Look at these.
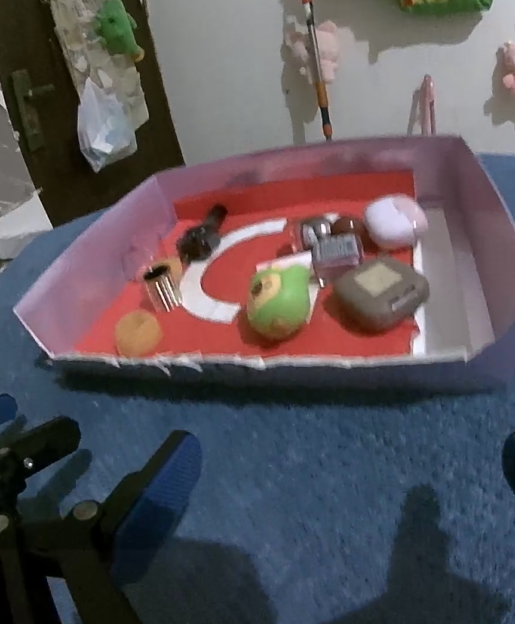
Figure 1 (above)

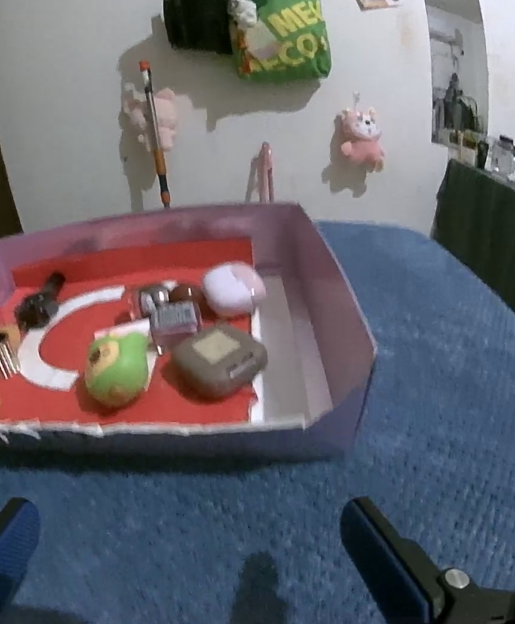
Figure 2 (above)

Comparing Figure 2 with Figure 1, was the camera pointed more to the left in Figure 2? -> no
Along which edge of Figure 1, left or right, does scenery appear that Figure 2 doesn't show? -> left
